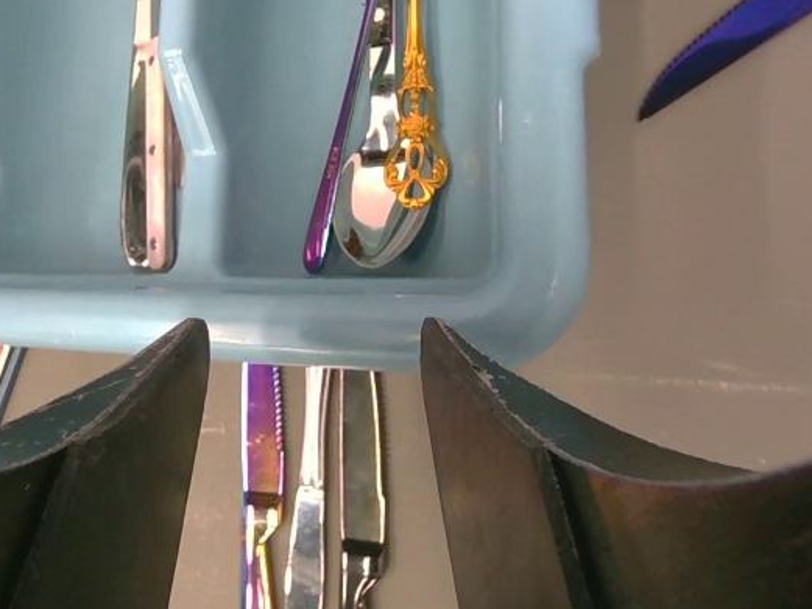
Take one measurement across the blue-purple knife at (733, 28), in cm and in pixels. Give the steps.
Real size: about 1.7 cm
Opposite edges: (723, 15), (750, 50)
Size in pixels = sqrt((750 - 723)^2 + (50 - 15)^2) = 44 px
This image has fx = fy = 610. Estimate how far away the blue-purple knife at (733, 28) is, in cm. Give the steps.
Distance = focal length * real size / size in pixels = 610 * 1.7 / 44 = 23.6 cm
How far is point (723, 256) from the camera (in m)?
0.220
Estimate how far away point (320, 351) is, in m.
0.173
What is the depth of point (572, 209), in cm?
15.3
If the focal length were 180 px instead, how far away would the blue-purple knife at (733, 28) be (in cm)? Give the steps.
Distance = focal length * real size / size in pixels = 180 * 1.7 / 44 = 7.0 cm
